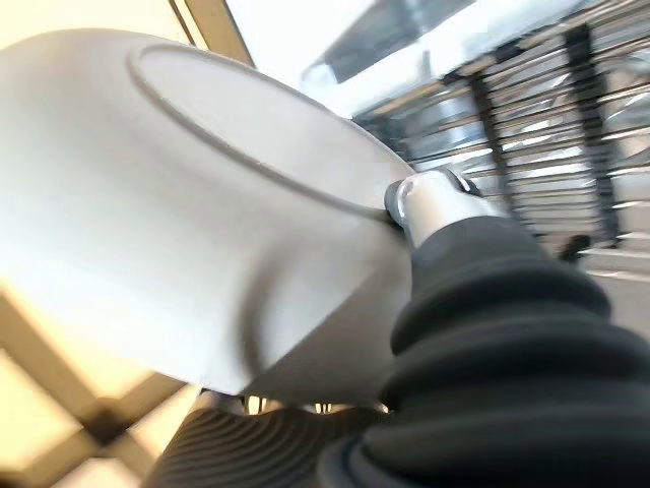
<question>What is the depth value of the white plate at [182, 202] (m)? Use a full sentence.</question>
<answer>From where the picture was taken, the white plate at [182, 202] is about 0.08m away.</answer>
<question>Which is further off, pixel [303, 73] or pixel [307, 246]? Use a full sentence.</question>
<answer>Of pixel [303, 73] and pixel [307, 246], the one with the larger depth is pixel [303, 73].</answer>
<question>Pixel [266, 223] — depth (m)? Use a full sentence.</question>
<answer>Measured from the camera, pixel [266, 223] is 0.08m away.</answer>
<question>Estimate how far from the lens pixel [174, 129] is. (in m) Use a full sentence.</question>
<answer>The estimated depth of pixel [174, 129] from the camera is 0.08m.</answer>
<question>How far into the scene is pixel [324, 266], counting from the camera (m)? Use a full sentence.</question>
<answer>Along the camera's viewing axis, pixel [324, 266] is 0.08m out.</answer>
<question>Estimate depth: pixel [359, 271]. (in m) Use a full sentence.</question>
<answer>The distance between the lens and pixel [359, 271] is 0.09m.</answer>
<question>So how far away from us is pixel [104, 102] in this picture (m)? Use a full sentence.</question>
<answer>In this image, the depth of pixel [104, 102] is roughly 0.08m.</answer>
